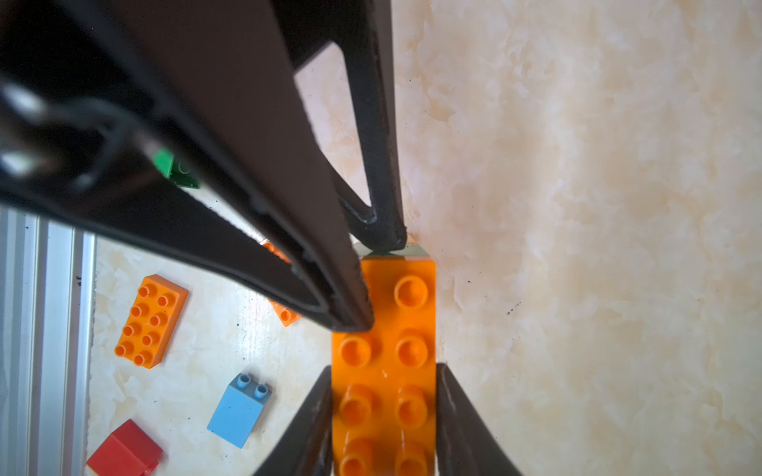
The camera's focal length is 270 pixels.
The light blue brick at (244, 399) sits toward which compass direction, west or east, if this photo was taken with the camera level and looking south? east
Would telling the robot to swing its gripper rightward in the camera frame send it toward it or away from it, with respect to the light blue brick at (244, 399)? away from it
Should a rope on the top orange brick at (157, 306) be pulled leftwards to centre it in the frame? no
